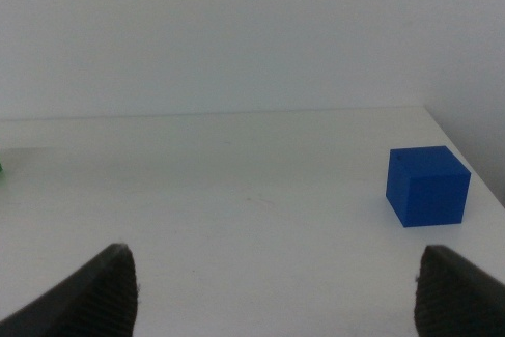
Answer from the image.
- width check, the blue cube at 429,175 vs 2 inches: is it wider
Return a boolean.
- true
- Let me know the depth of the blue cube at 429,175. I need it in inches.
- 14.8 inches
